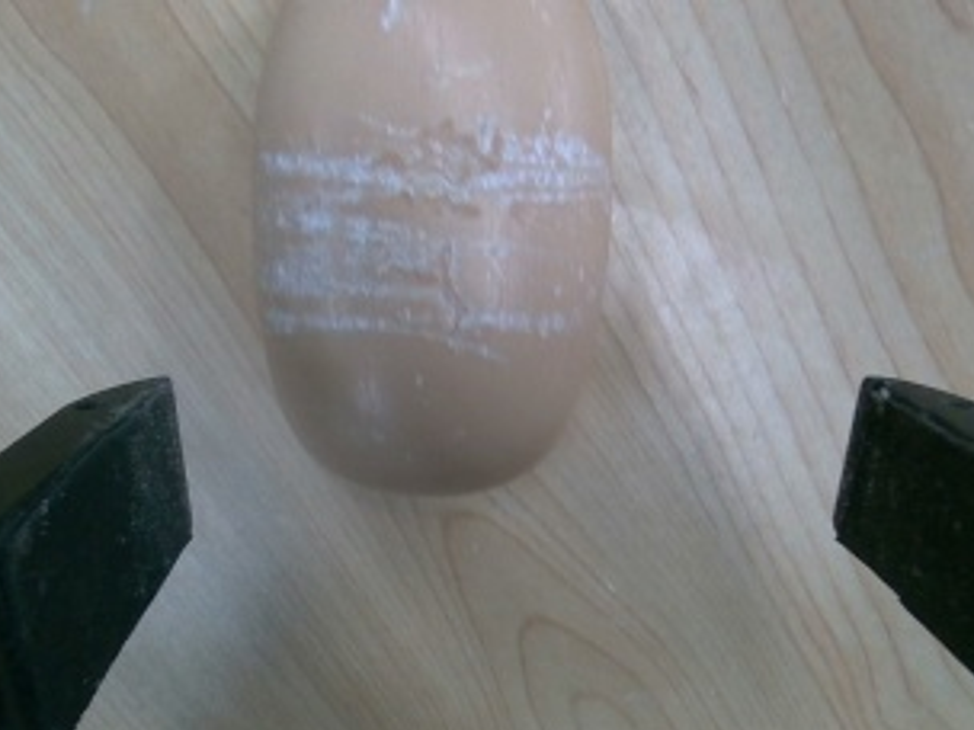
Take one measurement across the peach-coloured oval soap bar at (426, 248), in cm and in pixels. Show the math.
True span ≈ 5.4 cm
Endpoints: (257, 248), (607, 248)
Apparent span = 607 − 257 = 350 px
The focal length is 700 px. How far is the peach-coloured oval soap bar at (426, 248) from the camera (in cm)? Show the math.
Depth = focal length × true span / apparent span = 700 × 5.4 / 350 = 10.8 cm
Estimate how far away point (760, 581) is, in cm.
14.7
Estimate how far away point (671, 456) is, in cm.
14.0
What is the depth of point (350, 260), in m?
0.102
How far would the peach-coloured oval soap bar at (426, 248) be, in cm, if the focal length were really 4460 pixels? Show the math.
Depth = focal length × true span / apparent span = 4460 × 5.4 / 350 = 68.8 cm
